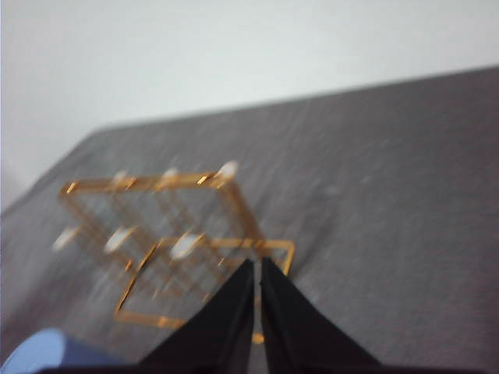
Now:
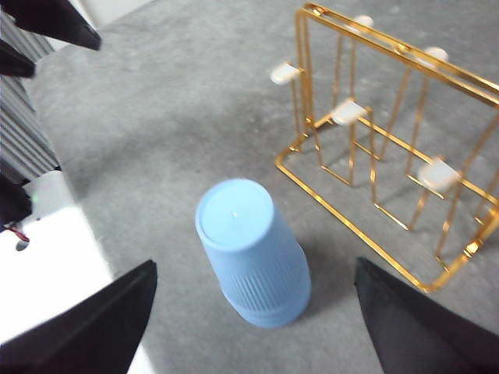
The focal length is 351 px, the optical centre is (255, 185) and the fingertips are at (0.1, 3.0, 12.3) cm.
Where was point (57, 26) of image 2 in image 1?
out of view
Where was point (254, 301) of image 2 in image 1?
out of view
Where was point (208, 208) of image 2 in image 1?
out of view
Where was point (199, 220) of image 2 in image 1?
out of view
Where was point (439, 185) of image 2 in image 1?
[187, 250]
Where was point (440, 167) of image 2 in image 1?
[186, 240]
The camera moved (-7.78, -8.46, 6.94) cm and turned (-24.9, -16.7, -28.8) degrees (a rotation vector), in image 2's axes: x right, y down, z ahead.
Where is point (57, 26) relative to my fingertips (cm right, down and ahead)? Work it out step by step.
Same point in image 1: out of view, so can't triangulate
Depth ≈ 26.8 cm
Right of the camera = (x - centre x) × depth / focal length = (57 - 255) × 26.8 / 351 = -15.1 cm
Down from the camera = (y - centre y) × depth / focal length = (26 - 185) × 26.8 / 351 = -12.1 cm
From the fingertips = (right, down, depth) - fingertips = (-15.1, -12.1, 26.8) - (0.1, 3.0, 12.3) = (-15.2, -15.1, 14.5) cm
Would the fingertips close on that exact spot? no
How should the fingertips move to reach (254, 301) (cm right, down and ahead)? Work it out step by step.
Same point in image 1: out of view, so can't triangulate
Depth ≈ 28.8 cm
Right of the camera = (x - centre x) × depth / focal length = (254 - 255) × 28.8 / 351 = -0.1 cm
Down from the camera = (y - centre y) × depth / focal length = (301 - 185) × 28.8 / 351 = 9.5 cm
From the fingertips = (right, down, depth) - fingertips = (-0.1, 9.5, 28.8) - (0.1, 3.0, 12.3) = (-0.2, 6.5, 16.5) cm
Would the fingertips close on that exact spot? no
